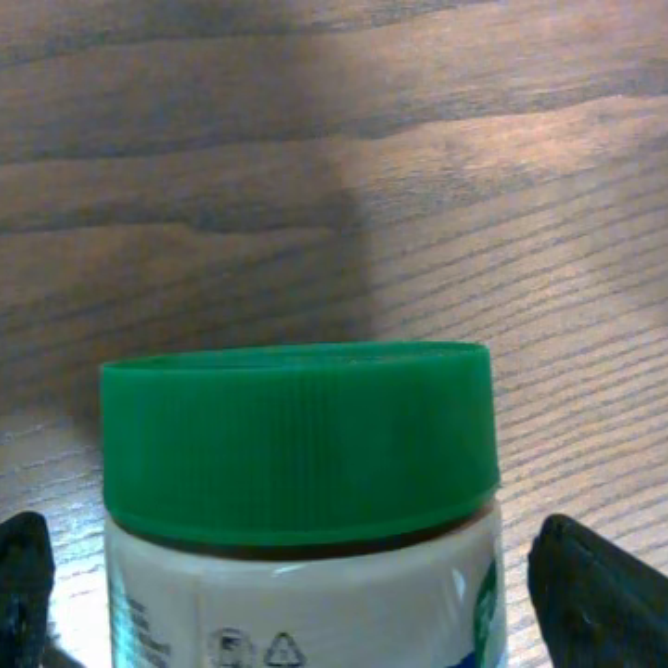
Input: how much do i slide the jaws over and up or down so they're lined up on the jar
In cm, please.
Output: 0.3 to the right / 2.5 up
